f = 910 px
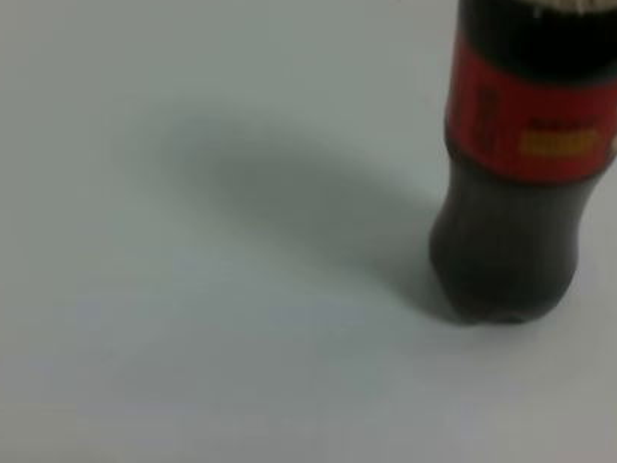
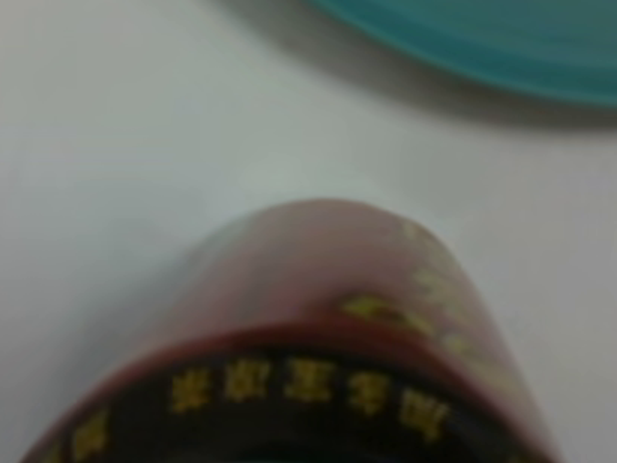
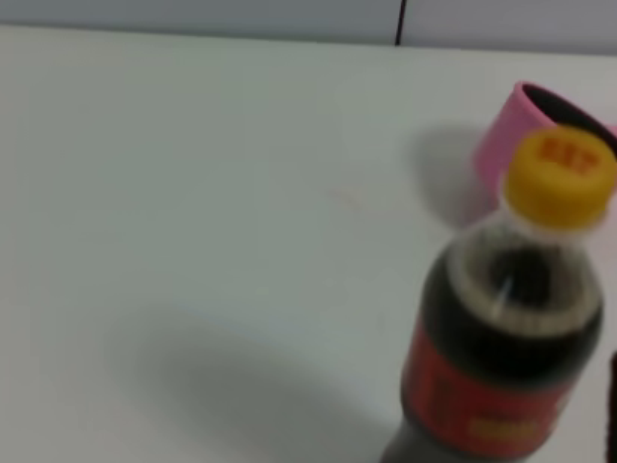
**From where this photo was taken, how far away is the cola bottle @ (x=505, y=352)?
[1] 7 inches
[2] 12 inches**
2

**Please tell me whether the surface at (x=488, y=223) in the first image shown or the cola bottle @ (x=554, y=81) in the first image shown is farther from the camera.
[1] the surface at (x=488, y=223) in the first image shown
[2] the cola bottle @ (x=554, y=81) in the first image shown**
1

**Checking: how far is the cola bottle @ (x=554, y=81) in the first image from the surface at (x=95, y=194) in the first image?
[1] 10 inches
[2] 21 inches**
1

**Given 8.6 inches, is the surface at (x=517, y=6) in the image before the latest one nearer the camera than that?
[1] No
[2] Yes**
2

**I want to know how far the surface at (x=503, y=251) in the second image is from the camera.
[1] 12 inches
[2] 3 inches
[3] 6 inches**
3

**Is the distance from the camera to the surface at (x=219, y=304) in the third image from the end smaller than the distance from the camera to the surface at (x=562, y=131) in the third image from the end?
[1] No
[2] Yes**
1

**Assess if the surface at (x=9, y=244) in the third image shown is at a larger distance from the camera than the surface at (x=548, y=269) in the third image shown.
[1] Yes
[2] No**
1

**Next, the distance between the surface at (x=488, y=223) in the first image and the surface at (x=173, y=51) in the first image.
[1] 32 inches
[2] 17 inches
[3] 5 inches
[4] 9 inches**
4

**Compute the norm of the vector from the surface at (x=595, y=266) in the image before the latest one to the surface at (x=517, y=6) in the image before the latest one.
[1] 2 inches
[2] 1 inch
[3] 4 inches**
1

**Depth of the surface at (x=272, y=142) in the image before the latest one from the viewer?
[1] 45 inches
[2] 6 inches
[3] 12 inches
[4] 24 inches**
2

